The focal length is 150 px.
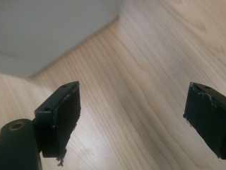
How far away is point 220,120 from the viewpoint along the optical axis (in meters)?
0.069

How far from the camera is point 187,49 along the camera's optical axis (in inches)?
7.49

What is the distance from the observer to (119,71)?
194mm

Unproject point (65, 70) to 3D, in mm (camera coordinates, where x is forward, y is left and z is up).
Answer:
(201, 61, 19)

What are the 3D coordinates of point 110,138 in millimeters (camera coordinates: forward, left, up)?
(182, 3, -63)

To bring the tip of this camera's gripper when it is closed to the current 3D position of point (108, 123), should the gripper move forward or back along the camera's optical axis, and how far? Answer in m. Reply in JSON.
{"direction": "forward", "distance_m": 0.073}

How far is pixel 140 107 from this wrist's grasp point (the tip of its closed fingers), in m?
0.078

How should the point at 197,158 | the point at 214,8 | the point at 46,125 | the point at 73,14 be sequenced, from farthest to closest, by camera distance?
the point at 214,8, the point at 197,158, the point at 73,14, the point at 46,125

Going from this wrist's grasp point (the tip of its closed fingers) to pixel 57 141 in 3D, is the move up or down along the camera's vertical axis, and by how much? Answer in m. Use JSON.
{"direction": "down", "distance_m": 0.019}

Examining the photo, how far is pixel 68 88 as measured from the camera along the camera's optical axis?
88 millimetres

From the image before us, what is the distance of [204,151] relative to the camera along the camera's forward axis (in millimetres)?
170

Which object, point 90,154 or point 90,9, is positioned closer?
point 90,9

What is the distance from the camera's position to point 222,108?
2.70 inches

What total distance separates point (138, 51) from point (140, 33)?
0.026 metres

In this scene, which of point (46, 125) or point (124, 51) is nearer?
point (46, 125)

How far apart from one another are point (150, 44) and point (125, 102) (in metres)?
0.080

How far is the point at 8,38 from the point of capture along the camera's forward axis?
126 millimetres

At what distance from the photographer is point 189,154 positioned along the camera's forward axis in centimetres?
17.1

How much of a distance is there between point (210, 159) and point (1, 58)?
23.8 cm

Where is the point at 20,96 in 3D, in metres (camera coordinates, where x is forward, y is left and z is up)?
(0.201, 0.120, -0.015)

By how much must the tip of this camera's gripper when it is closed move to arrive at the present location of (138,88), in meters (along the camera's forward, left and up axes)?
(0.076, -0.019, 0.002)

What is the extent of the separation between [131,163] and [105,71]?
113 millimetres

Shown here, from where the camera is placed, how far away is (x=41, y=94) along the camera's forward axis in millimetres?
199

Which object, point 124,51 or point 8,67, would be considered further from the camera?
point 124,51

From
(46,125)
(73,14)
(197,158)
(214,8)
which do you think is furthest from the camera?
(214,8)

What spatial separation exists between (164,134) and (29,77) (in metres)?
0.185

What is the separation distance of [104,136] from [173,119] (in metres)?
0.085
